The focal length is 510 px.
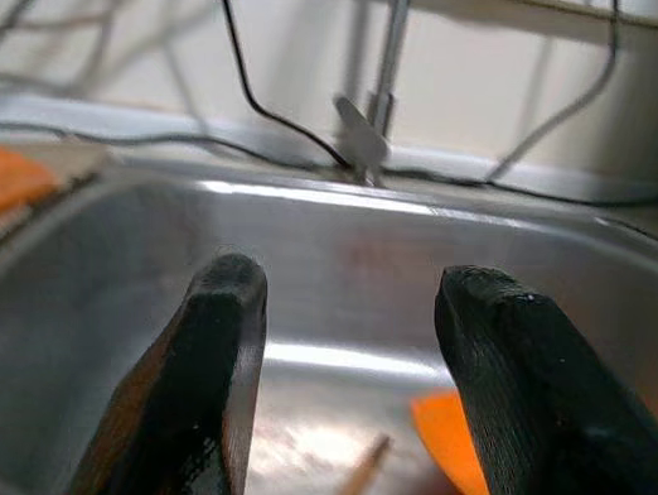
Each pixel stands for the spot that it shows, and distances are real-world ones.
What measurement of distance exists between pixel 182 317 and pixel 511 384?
0.047m

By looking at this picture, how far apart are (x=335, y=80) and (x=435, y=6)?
0.124 metres

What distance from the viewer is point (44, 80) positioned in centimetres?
49.0

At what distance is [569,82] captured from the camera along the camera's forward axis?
56.7 cm

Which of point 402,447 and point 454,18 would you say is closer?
point 402,447

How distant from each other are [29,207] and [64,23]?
0.284 m

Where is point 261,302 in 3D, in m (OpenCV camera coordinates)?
(-0.013, 0.010, 0.094)

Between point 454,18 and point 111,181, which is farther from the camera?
point 454,18

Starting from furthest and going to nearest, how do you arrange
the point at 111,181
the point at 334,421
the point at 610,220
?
the point at 610,220, the point at 334,421, the point at 111,181

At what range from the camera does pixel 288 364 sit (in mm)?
501

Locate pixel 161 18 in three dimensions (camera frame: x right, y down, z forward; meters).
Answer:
(-0.164, -0.224, 0.487)

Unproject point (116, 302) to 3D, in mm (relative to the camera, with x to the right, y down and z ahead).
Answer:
(-172, 44, 405)

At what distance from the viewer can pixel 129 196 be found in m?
0.396

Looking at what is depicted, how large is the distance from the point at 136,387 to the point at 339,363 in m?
0.465

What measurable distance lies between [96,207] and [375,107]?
0.268 m

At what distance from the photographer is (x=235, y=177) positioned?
0.460 metres

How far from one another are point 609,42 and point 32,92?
0.607 m

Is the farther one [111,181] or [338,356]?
[338,356]

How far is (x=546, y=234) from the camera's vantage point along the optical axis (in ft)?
1.613

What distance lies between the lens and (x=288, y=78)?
527mm

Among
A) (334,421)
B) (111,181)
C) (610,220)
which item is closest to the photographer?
(111,181)

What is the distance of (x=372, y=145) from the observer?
465 millimetres

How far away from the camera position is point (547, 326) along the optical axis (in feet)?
0.235
